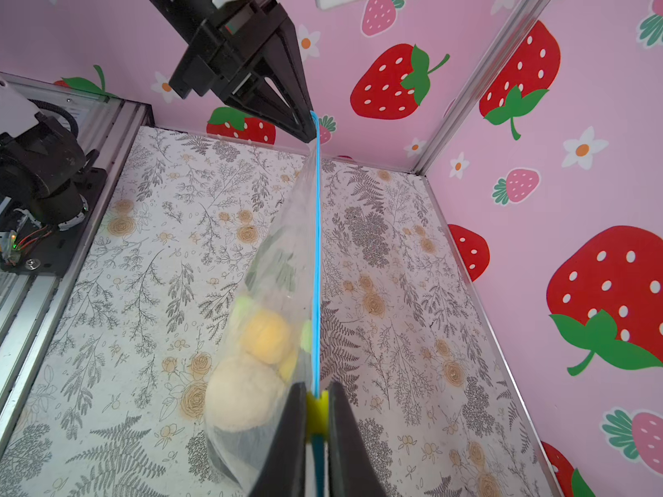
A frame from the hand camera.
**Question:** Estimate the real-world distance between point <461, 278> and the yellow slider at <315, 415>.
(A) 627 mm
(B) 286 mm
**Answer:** A

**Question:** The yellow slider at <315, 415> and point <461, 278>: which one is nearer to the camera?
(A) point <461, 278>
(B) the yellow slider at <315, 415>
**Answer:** B

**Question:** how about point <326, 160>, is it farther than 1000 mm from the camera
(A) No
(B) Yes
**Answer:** A

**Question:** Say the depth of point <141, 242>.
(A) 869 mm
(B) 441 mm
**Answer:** B

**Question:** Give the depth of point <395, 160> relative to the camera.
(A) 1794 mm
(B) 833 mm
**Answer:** B

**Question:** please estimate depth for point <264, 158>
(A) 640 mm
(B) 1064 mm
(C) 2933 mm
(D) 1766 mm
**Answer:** A

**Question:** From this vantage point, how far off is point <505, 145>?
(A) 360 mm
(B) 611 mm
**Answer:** B

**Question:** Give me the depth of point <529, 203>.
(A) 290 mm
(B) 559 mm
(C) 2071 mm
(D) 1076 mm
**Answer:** B

